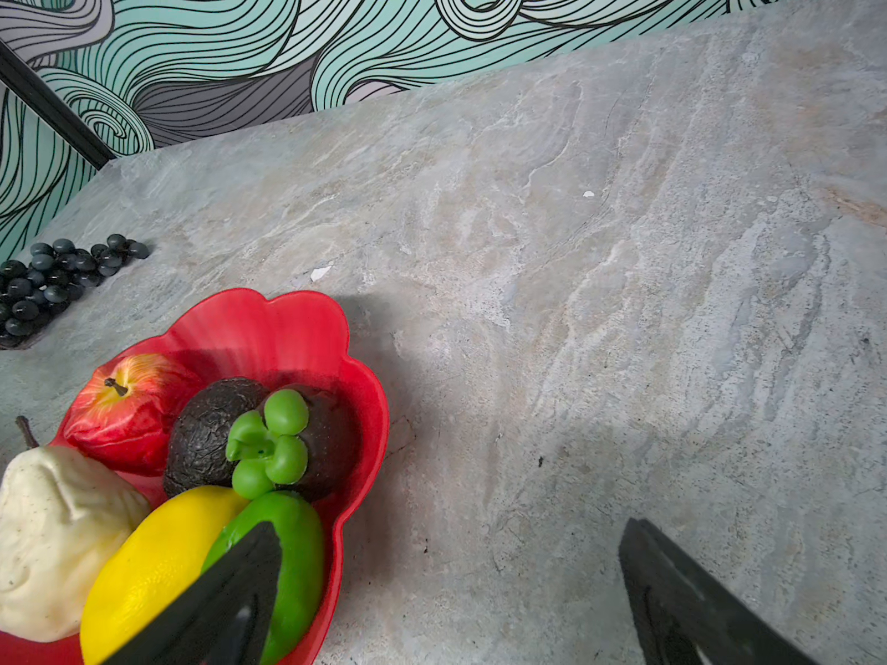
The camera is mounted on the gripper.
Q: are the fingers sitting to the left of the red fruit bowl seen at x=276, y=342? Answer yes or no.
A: No.
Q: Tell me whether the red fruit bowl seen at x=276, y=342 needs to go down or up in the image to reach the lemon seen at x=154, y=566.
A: Down.
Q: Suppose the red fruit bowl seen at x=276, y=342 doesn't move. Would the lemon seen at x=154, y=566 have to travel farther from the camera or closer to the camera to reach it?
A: Farther.
